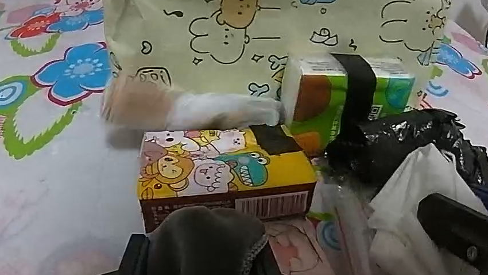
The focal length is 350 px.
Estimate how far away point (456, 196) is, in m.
0.112
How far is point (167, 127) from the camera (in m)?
0.182
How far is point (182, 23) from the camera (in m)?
0.159
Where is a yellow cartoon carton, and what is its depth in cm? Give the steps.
Position in the image: (254, 171)
Edges: (138, 182), (311, 166)
Size in pixels = √((311 - 138)² + (182 - 166)²) = 174 px
Actual size ≈ 7.3 cm
Depth = focal length · actual size / size in pixels = 350 · 7.3 / 174 = 14.7 cm
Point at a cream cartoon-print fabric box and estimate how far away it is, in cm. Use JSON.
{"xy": [193, 20], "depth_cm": 15.9}
